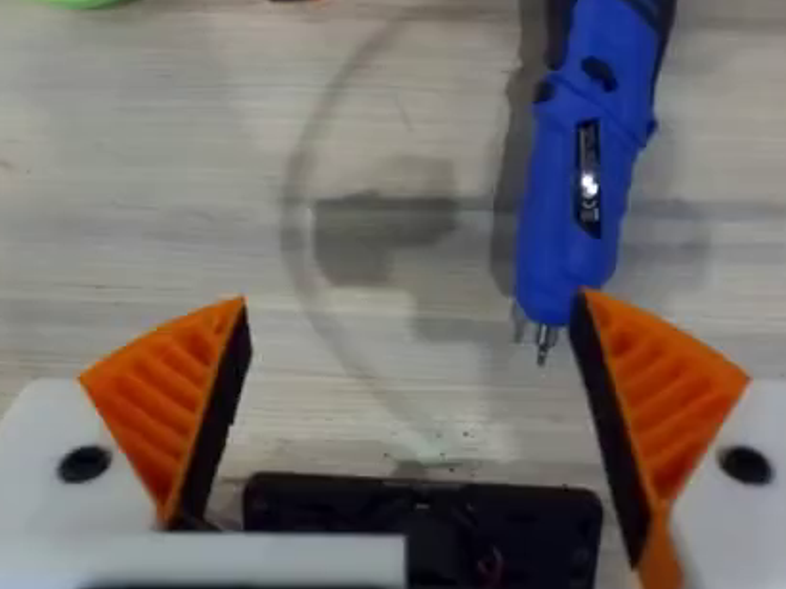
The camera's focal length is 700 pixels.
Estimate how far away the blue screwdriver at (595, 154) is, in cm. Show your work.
Actual span ≈ 4.5 cm
Opposite edges: (532, 145), (636, 160)
Span in pixels = sqrt((636 - 532)^2 + (160 - 145)^2) = 105 px
Depth = focal length * actual span / span in pixels = 700 * 4.5 / 105 = 30.0 cm
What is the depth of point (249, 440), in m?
0.392
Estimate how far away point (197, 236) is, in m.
0.358
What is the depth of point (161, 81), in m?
0.336
